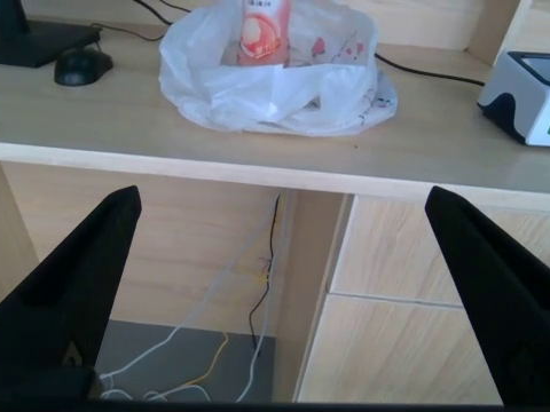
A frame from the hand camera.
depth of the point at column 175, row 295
Looks like 43.7 inches.
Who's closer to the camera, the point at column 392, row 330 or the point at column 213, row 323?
Pretty sure it's the point at column 392, row 330.
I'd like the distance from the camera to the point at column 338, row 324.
16.8 inches or so.
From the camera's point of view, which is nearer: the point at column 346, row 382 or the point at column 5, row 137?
The point at column 5, row 137, I think.
